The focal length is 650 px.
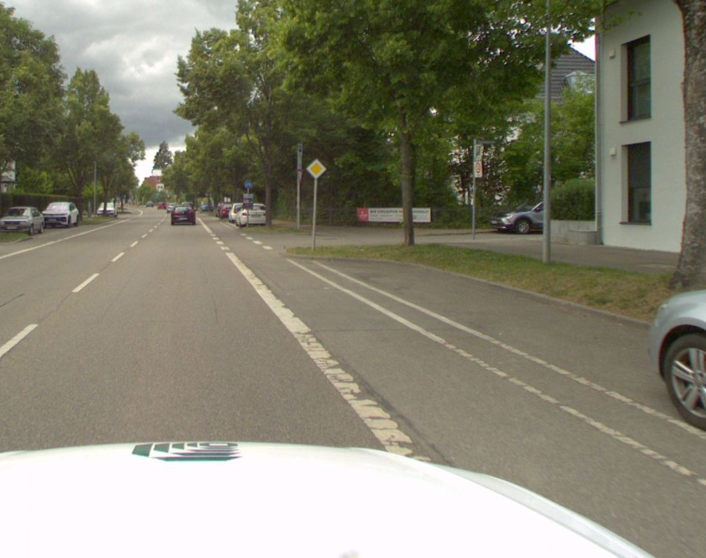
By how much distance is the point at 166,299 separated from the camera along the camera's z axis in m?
9.86

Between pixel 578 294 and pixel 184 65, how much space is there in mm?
26169

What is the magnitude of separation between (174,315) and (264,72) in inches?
981

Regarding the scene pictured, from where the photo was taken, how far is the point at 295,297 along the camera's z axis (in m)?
10.4

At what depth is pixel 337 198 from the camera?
41.9 metres

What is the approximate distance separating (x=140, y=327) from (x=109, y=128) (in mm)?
40321

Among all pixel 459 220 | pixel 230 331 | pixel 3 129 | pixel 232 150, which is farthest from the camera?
pixel 232 150

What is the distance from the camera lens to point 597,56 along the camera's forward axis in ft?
69.5

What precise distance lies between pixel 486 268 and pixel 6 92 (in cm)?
2098

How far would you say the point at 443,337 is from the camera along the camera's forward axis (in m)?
7.74

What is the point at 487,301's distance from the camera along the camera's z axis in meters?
10.6

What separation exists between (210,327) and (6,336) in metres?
2.41

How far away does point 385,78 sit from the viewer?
1814 centimetres

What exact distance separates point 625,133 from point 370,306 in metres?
13.7

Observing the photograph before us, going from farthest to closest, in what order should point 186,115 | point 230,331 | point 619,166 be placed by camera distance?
point 186,115 > point 619,166 > point 230,331

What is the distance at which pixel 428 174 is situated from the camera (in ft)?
123

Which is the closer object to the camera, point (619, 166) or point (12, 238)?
point (619, 166)

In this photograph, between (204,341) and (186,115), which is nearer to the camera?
(204,341)

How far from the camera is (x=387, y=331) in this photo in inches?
316

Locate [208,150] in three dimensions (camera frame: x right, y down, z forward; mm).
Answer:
(-11686, -10159, 50521)

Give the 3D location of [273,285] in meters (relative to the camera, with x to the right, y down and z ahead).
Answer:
(-1.52, 0.13, 12.01)

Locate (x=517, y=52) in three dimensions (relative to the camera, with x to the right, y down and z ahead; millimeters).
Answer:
(3825, -5501, 16946)

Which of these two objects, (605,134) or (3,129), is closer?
(605,134)
